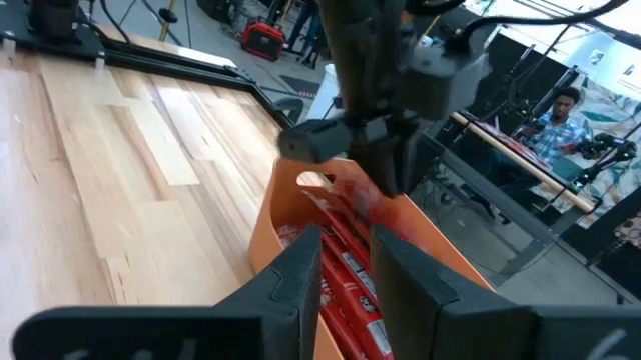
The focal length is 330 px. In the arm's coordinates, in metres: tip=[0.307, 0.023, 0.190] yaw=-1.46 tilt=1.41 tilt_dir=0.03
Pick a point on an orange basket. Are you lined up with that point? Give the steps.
Orange basket: pixel (287, 209)
Where the gripper would land, going straight down: below the image
Error right in the image ≈ 0.023 m
Error up in the image ≈ 0.219 m
Image right, in the arm's axes = (cos(yaw), sin(yaw)) = (cos(-1.46), sin(-1.46)) = (0.111, -0.994)
Image up, in the arm's axes = (-sin(yaw), cos(yaw)) = (0.994, 0.111)
Move = error right × image right + error up × image up = 0.023 × (0.111, -0.994) + 0.219 × (0.994, 0.111) = (0.220, 0.001) m
Goal = tip + move = (0.307, 0.023) + (0.220, 0.001) = (0.527, 0.024) m
Distance to move = √(0.220² + 0.001²) = 0.220 m
Lined up (within 0.02 m)? 0.220 ≥ 0.02, so no
